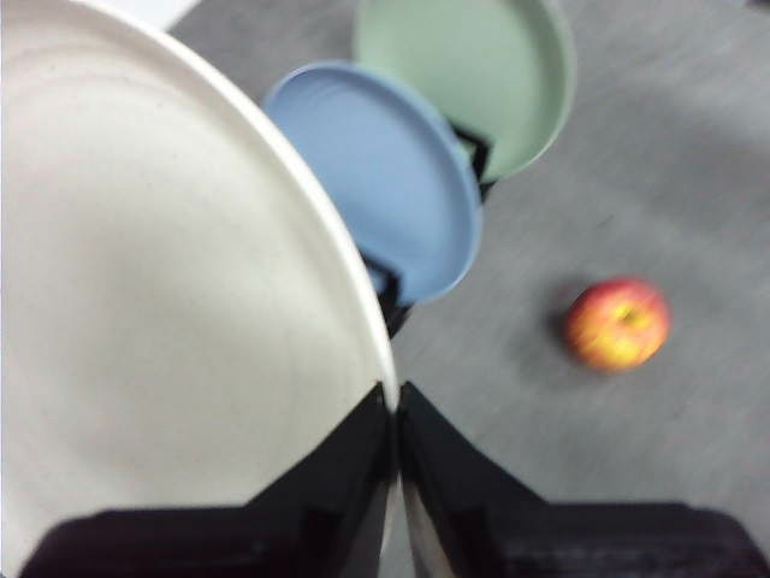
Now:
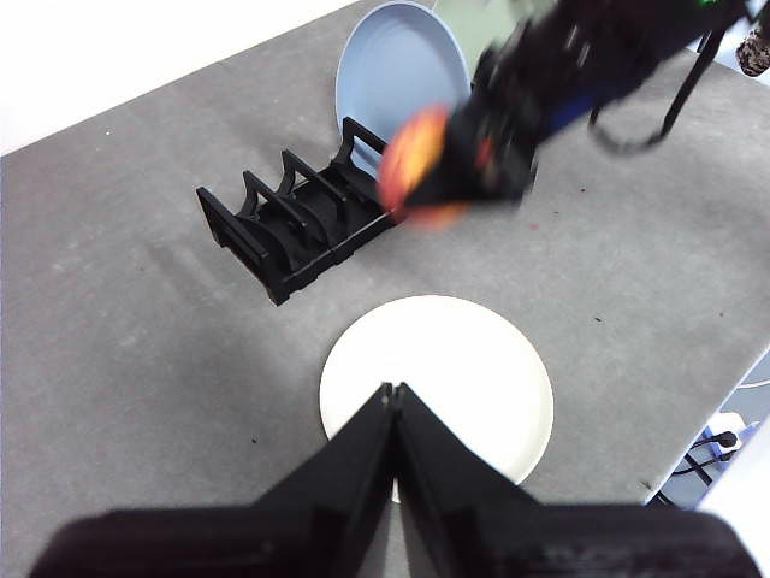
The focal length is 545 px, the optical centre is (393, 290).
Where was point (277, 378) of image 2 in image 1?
out of view
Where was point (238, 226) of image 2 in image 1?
hidden
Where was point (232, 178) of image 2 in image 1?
hidden
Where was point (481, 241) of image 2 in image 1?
[501, 333]
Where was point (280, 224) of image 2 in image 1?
hidden
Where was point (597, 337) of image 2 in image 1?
[675, 445]
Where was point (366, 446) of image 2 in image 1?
on the gripper
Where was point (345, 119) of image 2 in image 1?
hidden
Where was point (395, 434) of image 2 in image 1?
on the gripper
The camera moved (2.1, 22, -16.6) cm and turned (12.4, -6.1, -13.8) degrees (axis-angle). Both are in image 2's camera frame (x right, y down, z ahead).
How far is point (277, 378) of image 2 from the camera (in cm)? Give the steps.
Match in image 1: out of view, so can't triangulate
Depth by eye ≈ 51.2 cm
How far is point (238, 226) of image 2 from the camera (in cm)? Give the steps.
Match in image 1: hidden, so can't triangulate
Depth by eye ≈ 52.1 cm
